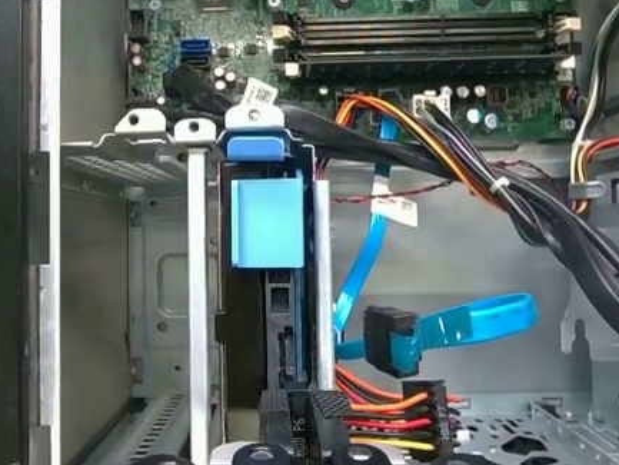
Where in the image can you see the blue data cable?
(453,328)

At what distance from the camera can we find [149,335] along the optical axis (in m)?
0.32

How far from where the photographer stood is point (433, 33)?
0.30 metres

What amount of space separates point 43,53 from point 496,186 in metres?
0.19

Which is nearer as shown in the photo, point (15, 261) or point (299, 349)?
point (15, 261)

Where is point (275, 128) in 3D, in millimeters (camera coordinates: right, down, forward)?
(-10, -31, 165)

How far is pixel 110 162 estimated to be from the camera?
0.712 feet

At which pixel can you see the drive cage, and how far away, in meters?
[193,279], 0.170 meters

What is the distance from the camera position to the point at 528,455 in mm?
269

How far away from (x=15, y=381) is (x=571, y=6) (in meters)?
0.32

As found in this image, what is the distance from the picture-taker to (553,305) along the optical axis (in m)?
0.33

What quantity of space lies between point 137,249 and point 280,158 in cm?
18.1

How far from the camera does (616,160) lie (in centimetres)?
27.3

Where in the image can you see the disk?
[268,223]

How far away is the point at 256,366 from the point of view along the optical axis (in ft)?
0.56

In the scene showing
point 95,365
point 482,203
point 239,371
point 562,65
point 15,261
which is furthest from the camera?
point 482,203

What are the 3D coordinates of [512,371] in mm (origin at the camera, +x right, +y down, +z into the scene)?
(113, 77, 332)

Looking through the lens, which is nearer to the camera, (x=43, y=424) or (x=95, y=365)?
(x=43, y=424)

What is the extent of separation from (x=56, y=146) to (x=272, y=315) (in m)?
0.08

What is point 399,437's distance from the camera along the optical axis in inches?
6.91
